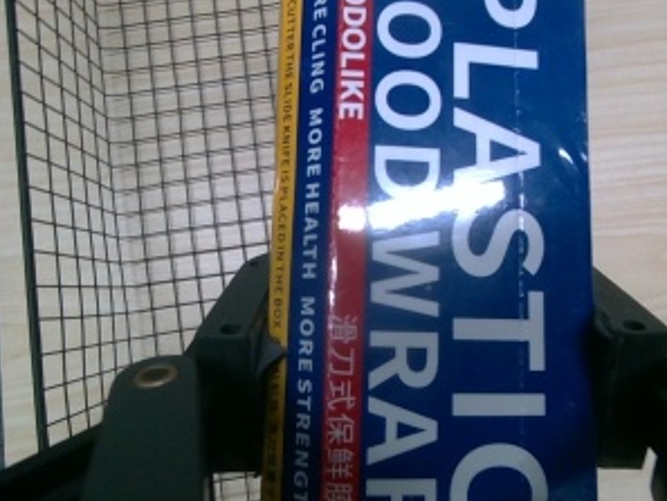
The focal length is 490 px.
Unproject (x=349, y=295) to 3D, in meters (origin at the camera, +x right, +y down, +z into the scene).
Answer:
(0.003, 0.007, 0.074)

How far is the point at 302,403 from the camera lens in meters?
0.07

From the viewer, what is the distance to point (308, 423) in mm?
72

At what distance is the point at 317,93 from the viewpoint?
0.08 meters

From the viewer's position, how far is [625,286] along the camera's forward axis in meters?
0.25

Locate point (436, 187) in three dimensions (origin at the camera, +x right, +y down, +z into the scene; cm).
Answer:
(1.6, -1.0, 7.7)

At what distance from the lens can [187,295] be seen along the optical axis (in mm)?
261

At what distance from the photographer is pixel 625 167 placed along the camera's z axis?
25.5 centimetres

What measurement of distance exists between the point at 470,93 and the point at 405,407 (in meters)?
0.05

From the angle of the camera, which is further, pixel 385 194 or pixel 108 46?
pixel 108 46

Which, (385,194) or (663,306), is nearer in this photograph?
(385,194)

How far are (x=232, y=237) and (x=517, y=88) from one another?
0.20 meters

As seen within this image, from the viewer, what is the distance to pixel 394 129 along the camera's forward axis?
0.254ft

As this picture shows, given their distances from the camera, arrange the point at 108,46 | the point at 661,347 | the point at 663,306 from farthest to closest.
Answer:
1. the point at 108,46
2. the point at 663,306
3. the point at 661,347

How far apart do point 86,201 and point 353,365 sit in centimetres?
23.7

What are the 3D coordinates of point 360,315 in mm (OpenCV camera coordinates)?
(4, 10, 73)

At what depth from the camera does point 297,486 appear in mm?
71

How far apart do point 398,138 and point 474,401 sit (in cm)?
4.3

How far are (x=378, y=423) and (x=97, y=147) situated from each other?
0.25 metres

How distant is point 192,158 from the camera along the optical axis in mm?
267

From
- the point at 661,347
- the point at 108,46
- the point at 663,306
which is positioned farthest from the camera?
the point at 108,46

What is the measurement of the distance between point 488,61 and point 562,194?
25mm
